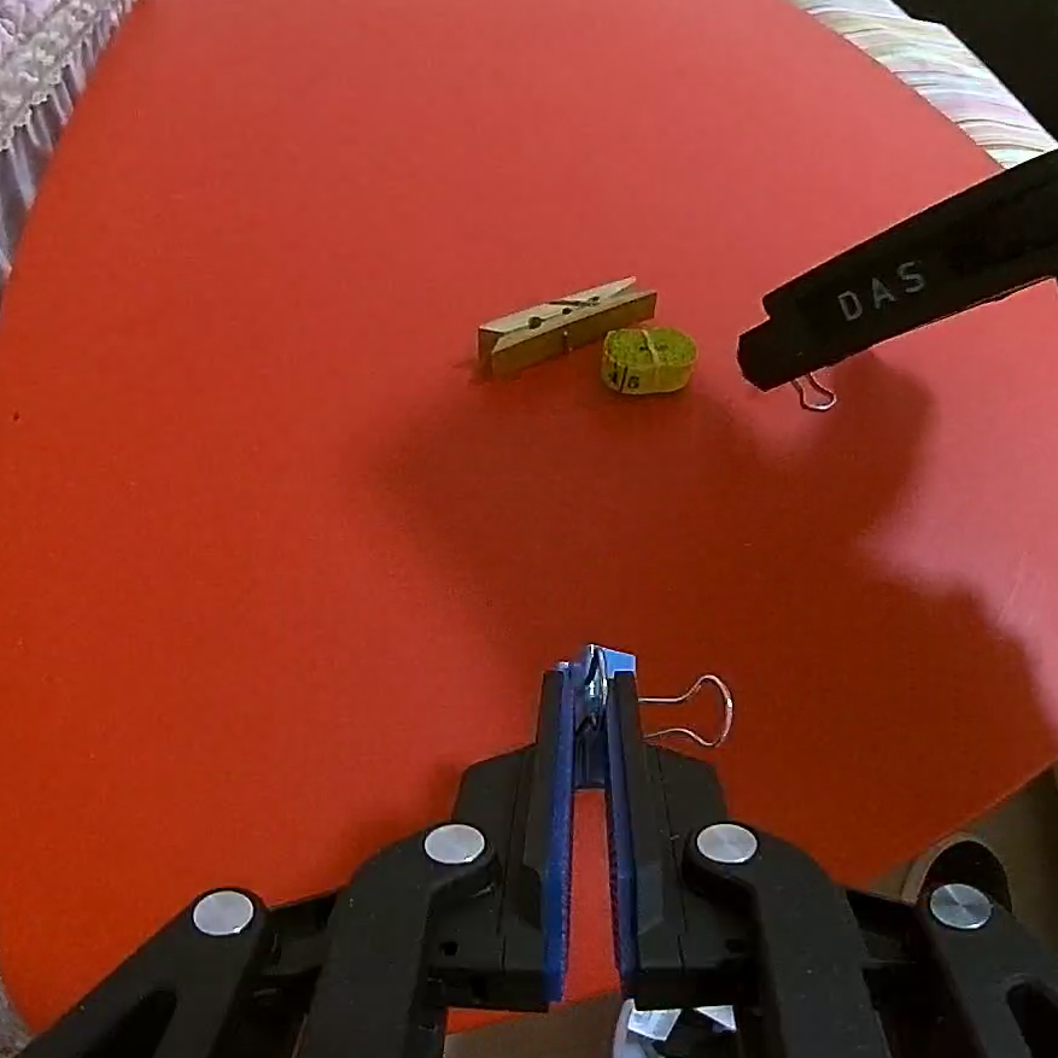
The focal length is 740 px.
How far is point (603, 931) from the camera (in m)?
0.151
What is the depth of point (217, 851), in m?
0.149
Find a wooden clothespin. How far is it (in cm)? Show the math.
Pixel: (516, 340)
Edge pixels: (477, 356), (656, 294)
Apparent size = √((656 - 477)² + (356 - 294)²) = 189 px
True size ≈ 6.3 cm
Distance = focal length · true size / apparent size = 740 · 6.3 / 189 = 24.7 cm
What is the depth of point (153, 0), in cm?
42.9
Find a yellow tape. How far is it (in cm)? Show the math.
Pixel: (643, 362)
Edge pixels: (602, 361), (694, 361)
Apparent size = 694 - 602 = 92 px
True size ≈ 2.9 cm
Distance = focal length · true size / apparent size = 740 · 2.9 / 92 = 23.3 cm
